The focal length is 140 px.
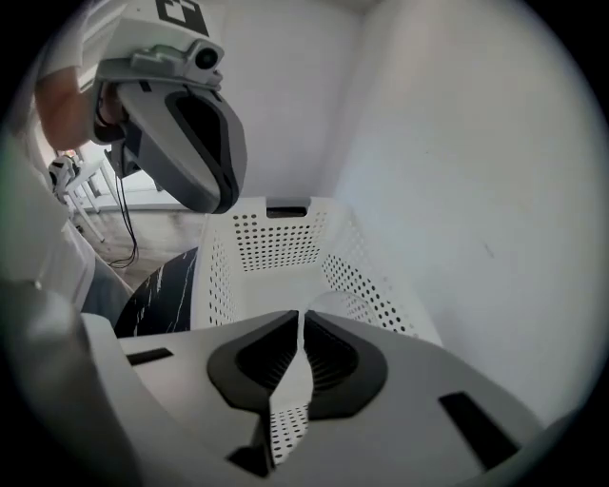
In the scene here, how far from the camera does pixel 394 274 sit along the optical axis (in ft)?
0.633

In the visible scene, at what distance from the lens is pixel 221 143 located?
0.077m

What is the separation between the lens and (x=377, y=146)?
0.494 metres

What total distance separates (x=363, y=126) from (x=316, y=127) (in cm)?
40.8

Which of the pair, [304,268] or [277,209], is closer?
[277,209]

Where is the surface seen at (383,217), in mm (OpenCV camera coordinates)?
(281, -90, 479)

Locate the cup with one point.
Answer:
(343,307)

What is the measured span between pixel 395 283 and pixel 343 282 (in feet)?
0.449

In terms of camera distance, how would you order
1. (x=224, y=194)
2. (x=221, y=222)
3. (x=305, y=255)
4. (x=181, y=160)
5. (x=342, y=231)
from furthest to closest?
1. (x=305, y=255)
2. (x=342, y=231)
3. (x=221, y=222)
4. (x=224, y=194)
5. (x=181, y=160)

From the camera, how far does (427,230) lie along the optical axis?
312 millimetres

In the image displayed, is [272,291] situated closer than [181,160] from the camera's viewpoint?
No

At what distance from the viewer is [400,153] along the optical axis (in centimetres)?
38.8

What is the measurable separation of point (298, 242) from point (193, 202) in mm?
251

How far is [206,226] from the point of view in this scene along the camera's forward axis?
19.0cm

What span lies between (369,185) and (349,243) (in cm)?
40.7

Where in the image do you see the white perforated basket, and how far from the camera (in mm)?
[277, 248], 311 mm

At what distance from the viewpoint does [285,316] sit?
0.099m

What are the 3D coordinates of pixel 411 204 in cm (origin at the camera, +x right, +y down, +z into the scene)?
(31.2, -11.4, 36.3)

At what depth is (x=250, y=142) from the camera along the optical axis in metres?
0.807
